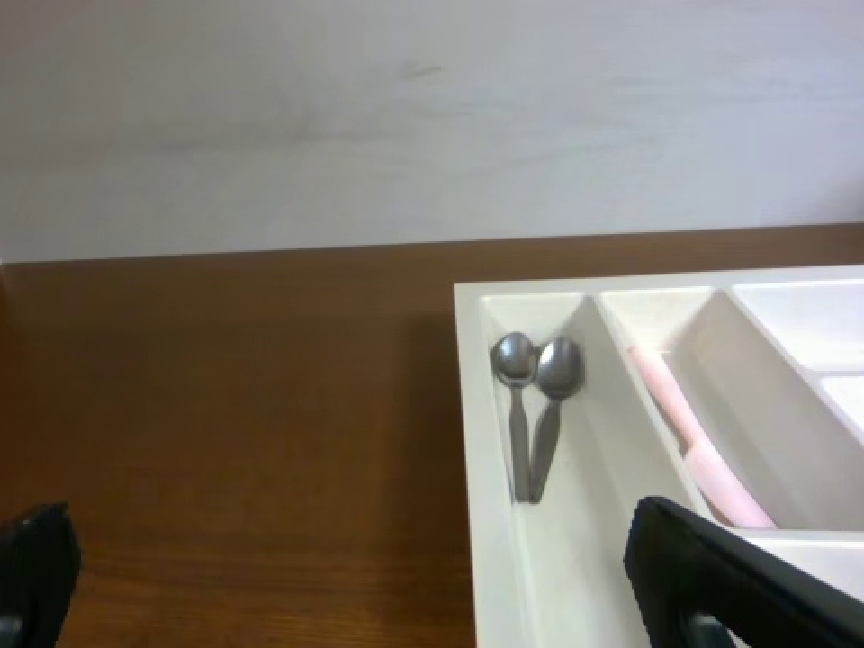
Question: L/R offset to the spoon near (512, 353) from the tips? Answer in inches. Round it. Return JSON. Use signs: + is right.
Answer: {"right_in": 4}

Question: what's the forward distance to the spoon near (512, 353) from the fingertips along the gripper's axis
Answer in inches. Round it. Return JSON.
Answer: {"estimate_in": 11}

